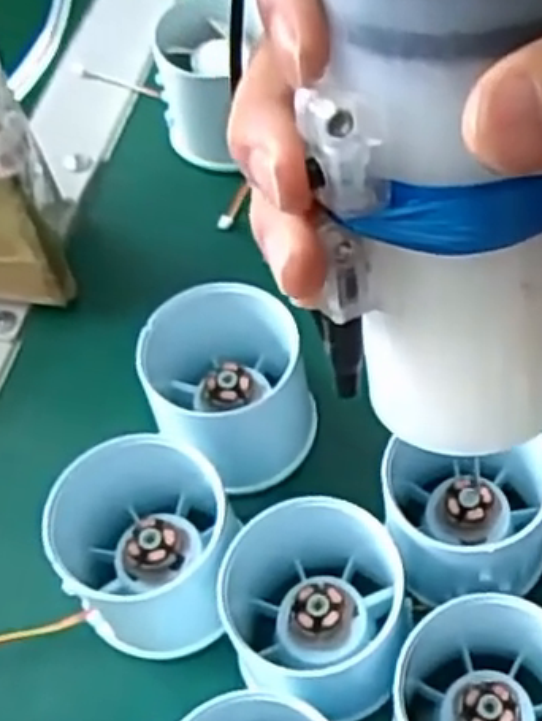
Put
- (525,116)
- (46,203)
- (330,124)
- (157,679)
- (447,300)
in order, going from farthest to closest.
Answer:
1. (46,203)
2. (157,679)
3. (447,300)
4. (330,124)
5. (525,116)

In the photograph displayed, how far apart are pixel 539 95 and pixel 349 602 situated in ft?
0.589

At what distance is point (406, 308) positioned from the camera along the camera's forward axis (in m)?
0.217

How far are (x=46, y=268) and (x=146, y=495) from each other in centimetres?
9.9

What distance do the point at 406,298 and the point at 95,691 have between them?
0.184 metres

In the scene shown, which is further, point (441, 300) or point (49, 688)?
point (49, 688)

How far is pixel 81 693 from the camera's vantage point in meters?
0.326

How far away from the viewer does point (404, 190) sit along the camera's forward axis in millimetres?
193

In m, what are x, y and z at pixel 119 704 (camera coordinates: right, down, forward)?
(-0.046, 0.109, 0.321)

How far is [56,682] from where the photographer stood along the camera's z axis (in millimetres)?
330

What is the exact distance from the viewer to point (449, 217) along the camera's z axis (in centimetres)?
19.2

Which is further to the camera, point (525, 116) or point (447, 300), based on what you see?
point (447, 300)

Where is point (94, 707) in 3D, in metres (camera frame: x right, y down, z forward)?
(-0.054, 0.110, 0.323)

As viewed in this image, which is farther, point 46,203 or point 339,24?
point 46,203

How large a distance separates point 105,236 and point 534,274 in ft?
0.826

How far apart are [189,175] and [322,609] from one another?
0.758ft

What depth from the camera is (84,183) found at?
43.8 cm

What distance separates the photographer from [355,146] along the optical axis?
18.8cm

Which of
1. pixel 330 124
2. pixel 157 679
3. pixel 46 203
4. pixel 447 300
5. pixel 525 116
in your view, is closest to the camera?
pixel 525 116

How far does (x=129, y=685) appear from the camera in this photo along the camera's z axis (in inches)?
12.70

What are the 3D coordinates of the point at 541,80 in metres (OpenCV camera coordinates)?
(0.047, -0.048, 0.162)

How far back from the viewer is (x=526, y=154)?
0.538 ft

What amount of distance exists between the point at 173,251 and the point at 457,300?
229 mm
